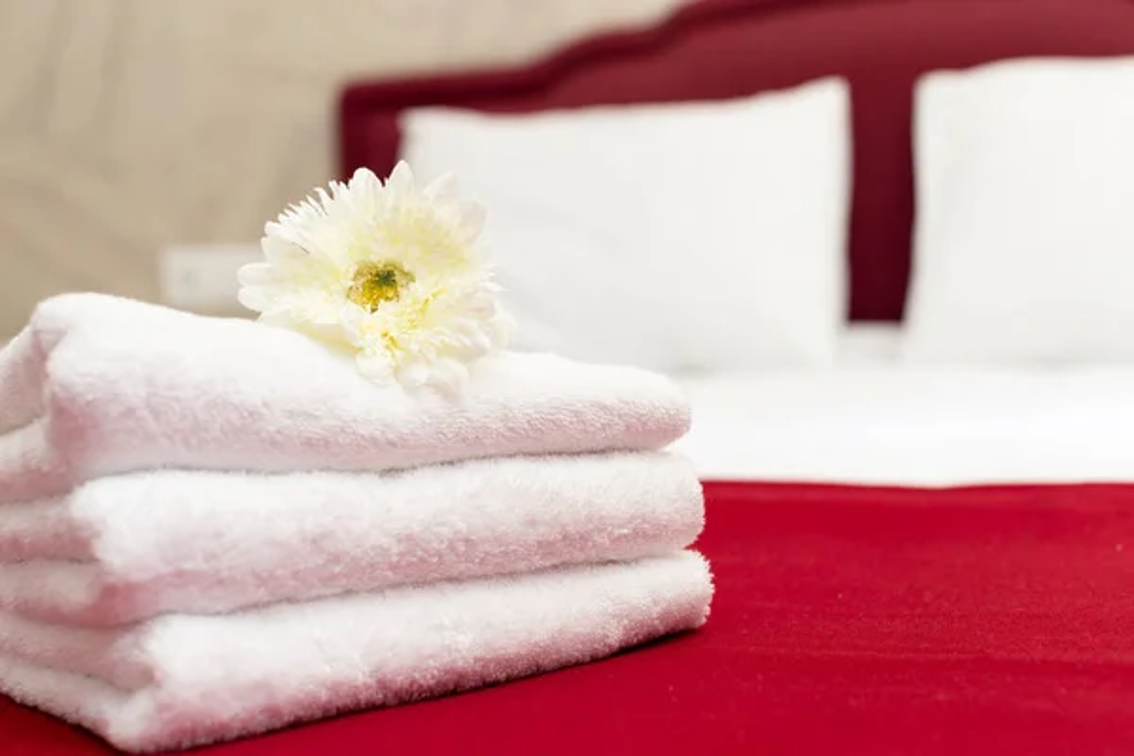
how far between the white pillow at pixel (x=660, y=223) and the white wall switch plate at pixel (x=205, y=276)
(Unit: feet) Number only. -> 2.9
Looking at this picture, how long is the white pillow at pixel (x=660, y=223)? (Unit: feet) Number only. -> 2.0
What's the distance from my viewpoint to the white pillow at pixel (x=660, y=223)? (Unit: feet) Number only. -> 9.2
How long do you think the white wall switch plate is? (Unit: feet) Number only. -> 0.6
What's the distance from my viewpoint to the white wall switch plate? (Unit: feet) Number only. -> 10.9
